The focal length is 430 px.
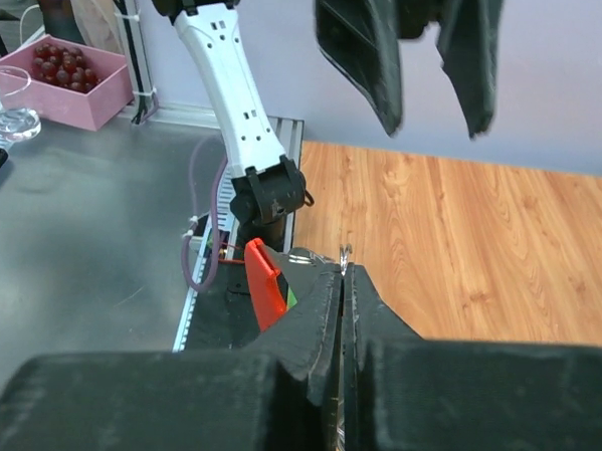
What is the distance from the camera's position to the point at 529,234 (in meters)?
0.71

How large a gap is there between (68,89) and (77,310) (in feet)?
1.24

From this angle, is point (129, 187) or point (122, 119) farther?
point (122, 119)

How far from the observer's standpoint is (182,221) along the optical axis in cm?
67.0

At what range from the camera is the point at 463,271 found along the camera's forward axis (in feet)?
2.13

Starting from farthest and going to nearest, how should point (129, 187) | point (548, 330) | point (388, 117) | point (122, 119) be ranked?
point (122, 119), point (129, 187), point (548, 330), point (388, 117)

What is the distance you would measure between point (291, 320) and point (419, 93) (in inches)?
30.57

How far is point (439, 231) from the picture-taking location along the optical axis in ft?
2.30

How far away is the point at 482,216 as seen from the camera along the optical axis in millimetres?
731

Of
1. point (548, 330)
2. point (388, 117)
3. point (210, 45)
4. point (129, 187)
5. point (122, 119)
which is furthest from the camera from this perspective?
point (122, 119)

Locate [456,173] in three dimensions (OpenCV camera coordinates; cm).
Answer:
(30.0, -10.0, 80.2)

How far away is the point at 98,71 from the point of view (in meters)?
0.84

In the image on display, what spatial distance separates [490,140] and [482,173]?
0.09 meters

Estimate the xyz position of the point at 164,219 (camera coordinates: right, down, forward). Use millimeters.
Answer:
(-203, -9, 669)

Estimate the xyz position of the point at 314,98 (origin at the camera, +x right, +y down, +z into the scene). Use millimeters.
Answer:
(27, -241, 821)

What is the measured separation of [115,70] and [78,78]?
0.229 feet

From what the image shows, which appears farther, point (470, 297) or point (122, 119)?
point (122, 119)

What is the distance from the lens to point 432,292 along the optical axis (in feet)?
2.03

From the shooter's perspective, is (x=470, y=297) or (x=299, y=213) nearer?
(x=470, y=297)

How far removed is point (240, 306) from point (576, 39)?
0.70 metres

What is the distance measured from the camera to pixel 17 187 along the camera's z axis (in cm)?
68.7

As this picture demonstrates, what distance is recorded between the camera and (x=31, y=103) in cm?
76.1

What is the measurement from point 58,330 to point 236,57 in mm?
388
